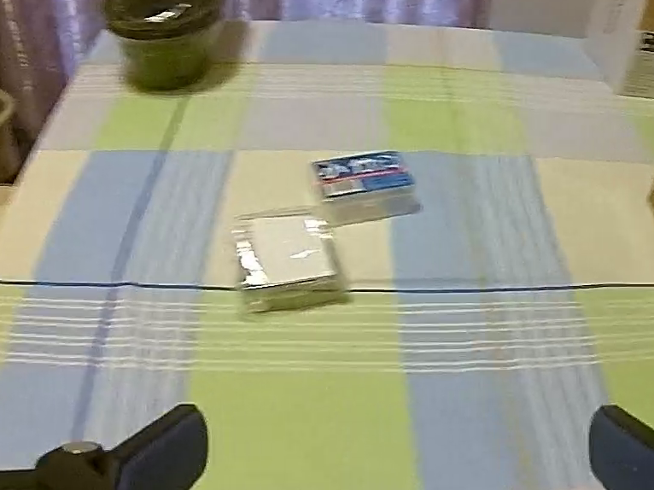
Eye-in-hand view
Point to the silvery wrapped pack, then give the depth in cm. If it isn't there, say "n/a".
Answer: (289, 264), 44.9cm
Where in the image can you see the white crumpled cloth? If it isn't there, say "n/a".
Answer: n/a
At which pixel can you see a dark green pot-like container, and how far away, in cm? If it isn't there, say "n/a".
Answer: (160, 10), 55.6cm
